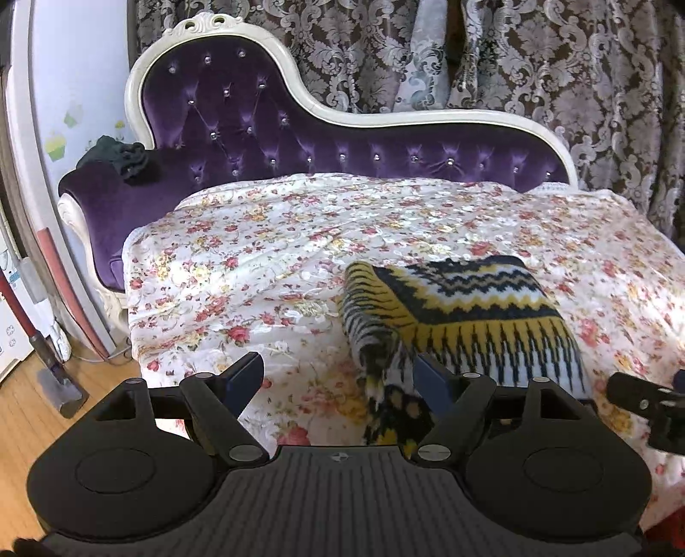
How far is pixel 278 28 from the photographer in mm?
680

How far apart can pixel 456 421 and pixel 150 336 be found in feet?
1.478

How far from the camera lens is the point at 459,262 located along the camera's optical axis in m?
0.346

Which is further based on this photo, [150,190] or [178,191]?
[178,191]

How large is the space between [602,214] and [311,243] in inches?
28.34

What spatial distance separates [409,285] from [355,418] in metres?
0.142

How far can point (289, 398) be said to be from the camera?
241mm

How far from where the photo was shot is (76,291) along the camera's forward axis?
27.01 inches

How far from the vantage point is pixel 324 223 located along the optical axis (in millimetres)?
545

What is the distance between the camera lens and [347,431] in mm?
212

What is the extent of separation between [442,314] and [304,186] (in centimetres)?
53.1

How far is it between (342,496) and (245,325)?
284 millimetres

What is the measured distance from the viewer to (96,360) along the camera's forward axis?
0.773 m

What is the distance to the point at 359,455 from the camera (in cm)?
6.0

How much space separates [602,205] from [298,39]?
94.4 centimetres

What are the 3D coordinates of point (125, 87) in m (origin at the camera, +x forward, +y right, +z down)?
(0.578, -0.563, -0.525)

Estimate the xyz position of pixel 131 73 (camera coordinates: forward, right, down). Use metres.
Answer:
(0.571, -0.550, -0.564)

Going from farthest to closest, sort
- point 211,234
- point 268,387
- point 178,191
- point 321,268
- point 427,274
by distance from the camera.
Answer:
point 178,191, point 211,234, point 321,268, point 427,274, point 268,387

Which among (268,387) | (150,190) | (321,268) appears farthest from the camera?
(150,190)

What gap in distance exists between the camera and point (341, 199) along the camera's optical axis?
63.3 cm

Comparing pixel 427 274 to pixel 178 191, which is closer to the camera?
pixel 427 274

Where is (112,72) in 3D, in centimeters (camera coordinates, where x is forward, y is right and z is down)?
(57.3, -64.1, -60.6)

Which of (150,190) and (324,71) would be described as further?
(324,71)
